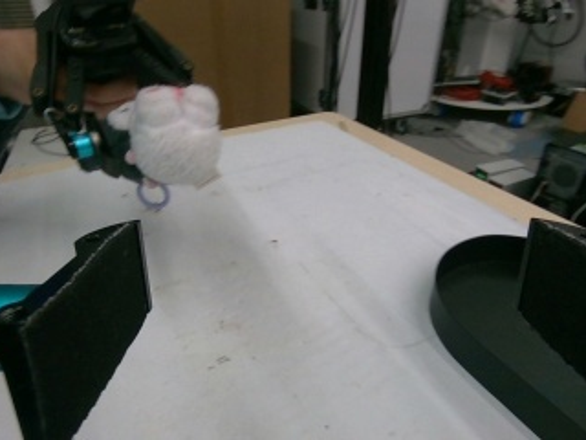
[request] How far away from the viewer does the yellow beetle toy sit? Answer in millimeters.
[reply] Not visible
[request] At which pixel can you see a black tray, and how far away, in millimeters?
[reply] (486, 321), 302 mm
